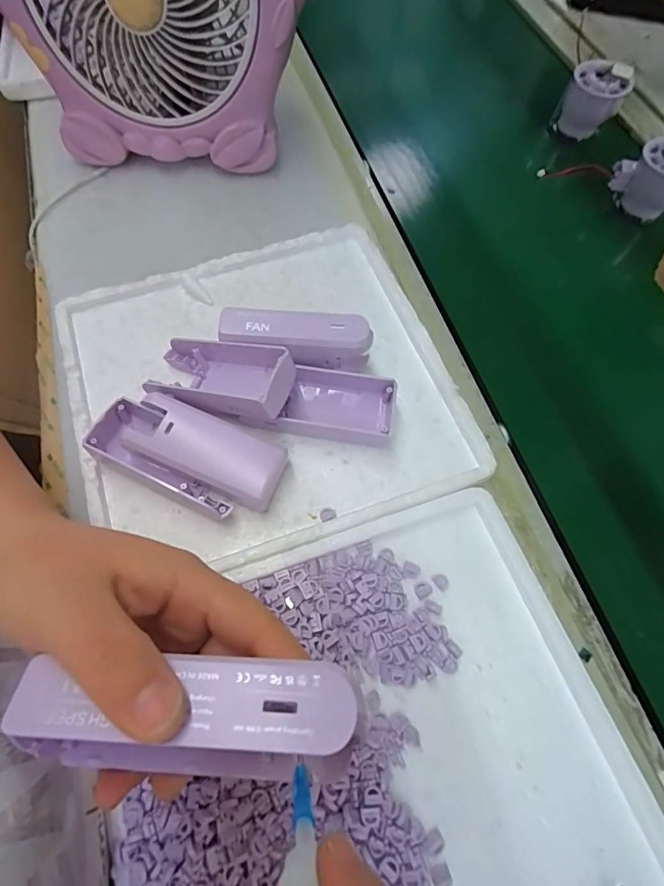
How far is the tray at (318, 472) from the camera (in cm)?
34.2
